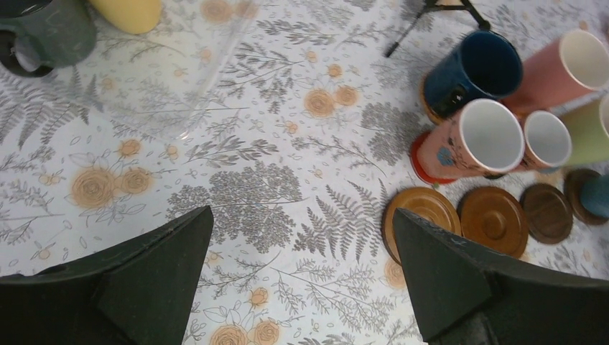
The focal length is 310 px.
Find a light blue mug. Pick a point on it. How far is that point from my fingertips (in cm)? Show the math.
Where the fingertips would meet: at (301, 214), depth ~ 14.9 cm
Light blue mug: at (594, 190), depth ~ 44.7 cm
Forward = object depth - fingertip depth = 44.7 - 14.9 = 29.8 cm
Right of the fingertips ~ 42.5 cm
Down from the fingertips ~ 0.2 cm
Distance = sqrt(forward**2 + right**2 + down**2) = sqrt(29.8**2 + 42.5**2 + 0.2**2) = 51.9 cm
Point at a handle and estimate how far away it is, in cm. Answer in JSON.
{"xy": [19, 70], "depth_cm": 28.0}
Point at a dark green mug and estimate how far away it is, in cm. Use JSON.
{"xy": [47, 28], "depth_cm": 28.7}
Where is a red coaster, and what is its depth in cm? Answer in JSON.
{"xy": [432, 180], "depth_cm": 41.7}
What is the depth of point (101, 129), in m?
0.34
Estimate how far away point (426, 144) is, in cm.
38.8
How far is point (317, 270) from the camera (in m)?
0.36
